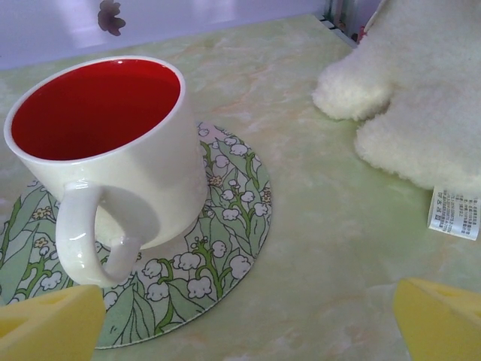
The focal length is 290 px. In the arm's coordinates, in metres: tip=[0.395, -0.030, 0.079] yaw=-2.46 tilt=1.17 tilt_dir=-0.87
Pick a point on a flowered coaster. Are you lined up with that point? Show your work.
Flowered coaster: pixel (179, 277)
Going straight down, the gripper lands at: (256, 348)
Gap right in the image ≈ -0.042 m
Gap up in the image ≈ 0.035 m
Image right, in the arm's axes = (cos(yaw), sin(yaw)) = (cos(-2.46), sin(-2.46)) = (-0.777, -0.630)
Image up, in the arm's axes = (-sin(yaw), cos(yaw)) = (0.630, -0.777)
Move = gap right × image right + gap up × image up = -0.042 × (-0.777, -0.630) + 0.035 × (0.630, -0.777) = (0.055, -0.001) m
New position = tip + move = (0.395, -0.030) + (0.055, -0.001) = (0.450, -0.031) m
Length of the move = √(0.055² + (-0.001)²) = 0.055 m
Lined up (within 0.02 m)? 0.055 ≥ 0.02, so no
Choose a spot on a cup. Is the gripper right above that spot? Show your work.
Cup: pixel (104, 131)
Going straight down, the gripper lands at: (256, 348)
Gap right in the image ≈ -0.088 m
Gap up in the image ≈ 0.112 m
Image right, in the arm's axes = (cos(yaw), sin(yaw)) = (cos(-2.46), sin(-2.46)) = (-0.777, -0.630)
Image up, in the arm's axes = (-sin(yaw), cos(yaw)) = (0.630, -0.777)
Move = gap right × image right + gap up × image up = -0.088 × (-0.777, -0.630) + 0.112 × (0.630, -0.777) = (0.139, -0.032) m
New position = tip + move = (0.395, -0.030) + (0.139, -0.032) = (0.534, -0.062) m
Length of the move = √(0.139² + (-0.032)²) = 0.143 m
Lined up (within 0.02 m)? 0.143 ≥ 0.02, so no
